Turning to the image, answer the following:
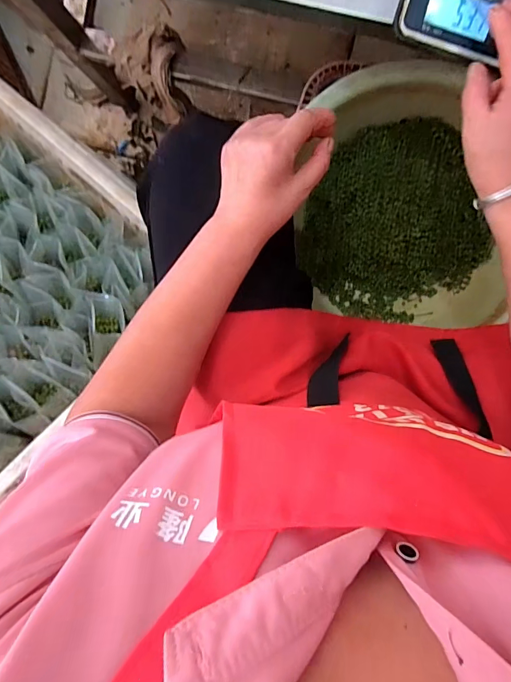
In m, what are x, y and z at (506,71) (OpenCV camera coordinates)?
(0.190, -0.198, 0.293)

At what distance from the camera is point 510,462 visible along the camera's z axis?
0.793ft

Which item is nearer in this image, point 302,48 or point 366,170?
point 366,170

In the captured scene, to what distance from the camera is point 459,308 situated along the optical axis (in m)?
0.617

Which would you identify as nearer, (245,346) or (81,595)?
(81,595)

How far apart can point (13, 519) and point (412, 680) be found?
21.6 centimetres

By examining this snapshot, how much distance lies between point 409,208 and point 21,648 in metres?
0.615

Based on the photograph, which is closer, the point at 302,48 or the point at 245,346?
the point at 245,346

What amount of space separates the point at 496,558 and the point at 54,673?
0.619ft

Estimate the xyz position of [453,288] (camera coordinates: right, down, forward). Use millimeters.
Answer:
(327, -82, 629)

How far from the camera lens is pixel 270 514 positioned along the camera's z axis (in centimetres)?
20.3

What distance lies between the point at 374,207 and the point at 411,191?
2.18 inches

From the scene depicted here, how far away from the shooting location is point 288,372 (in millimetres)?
425

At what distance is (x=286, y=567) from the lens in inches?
6.66

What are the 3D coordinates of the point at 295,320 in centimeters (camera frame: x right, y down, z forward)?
(5.0, -2.0, 44.8)

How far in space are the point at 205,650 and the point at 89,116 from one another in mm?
1029

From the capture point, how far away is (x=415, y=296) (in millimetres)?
641

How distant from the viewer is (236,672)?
147 mm

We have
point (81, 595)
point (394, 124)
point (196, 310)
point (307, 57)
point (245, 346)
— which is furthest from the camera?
point (307, 57)

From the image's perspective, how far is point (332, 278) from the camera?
0.646m

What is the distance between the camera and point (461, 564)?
178 millimetres

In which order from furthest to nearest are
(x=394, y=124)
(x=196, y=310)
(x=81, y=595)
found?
1. (x=394, y=124)
2. (x=196, y=310)
3. (x=81, y=595)
